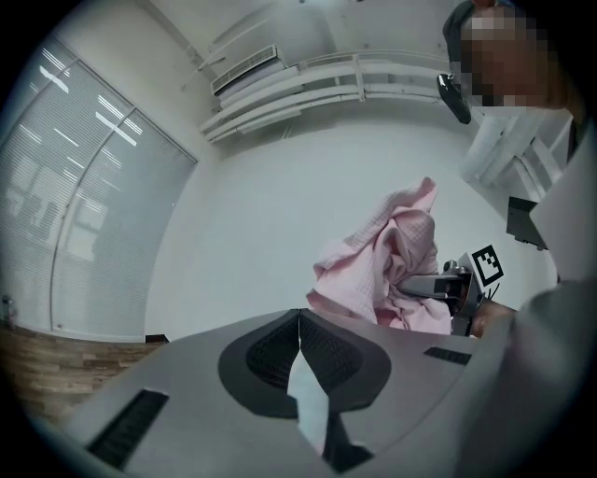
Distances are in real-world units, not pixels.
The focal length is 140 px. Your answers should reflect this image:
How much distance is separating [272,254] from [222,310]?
1.994 feet

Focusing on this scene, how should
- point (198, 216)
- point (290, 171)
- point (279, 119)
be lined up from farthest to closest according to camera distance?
1. point (198, 216)
2. point (279, 119)
3. point (290, 171)

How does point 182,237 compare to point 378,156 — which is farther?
point 182,237

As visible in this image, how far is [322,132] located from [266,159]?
65.9 centimetres

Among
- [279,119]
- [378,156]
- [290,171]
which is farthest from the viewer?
[279,119]

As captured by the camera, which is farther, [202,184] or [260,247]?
[202,184]

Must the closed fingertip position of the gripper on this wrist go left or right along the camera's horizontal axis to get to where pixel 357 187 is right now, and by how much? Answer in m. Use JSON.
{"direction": "right", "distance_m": 0.409}

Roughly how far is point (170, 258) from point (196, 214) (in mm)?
640

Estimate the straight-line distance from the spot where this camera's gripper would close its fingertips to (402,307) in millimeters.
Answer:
167

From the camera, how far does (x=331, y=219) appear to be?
88.2 cm

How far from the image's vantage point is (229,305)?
945 millimetres

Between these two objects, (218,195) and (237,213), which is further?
(218,195)

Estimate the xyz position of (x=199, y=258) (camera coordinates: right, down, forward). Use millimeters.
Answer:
(-998, 179, 1261)

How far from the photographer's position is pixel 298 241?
36.17 inches

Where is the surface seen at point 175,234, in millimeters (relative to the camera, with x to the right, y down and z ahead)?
(-1437, -69, 1366)

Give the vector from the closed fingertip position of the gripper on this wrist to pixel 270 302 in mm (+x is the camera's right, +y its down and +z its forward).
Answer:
(-174, 344, 734)

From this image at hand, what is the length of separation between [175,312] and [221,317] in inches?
30.87

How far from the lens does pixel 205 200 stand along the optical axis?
1.604 metres

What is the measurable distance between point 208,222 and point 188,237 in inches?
15.88

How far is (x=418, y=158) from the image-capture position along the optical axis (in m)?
0.782

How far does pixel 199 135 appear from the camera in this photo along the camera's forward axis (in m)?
1.443

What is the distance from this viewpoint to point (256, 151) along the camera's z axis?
1539 mm

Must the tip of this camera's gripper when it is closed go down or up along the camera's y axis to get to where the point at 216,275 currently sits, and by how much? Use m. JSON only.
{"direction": "down", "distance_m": 0.247}

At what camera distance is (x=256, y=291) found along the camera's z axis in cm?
90.4

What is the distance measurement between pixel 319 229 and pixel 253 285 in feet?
1.943

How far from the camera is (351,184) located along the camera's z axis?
914 mm

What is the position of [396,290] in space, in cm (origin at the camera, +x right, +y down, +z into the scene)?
(15.0, 7.6, 17.9)
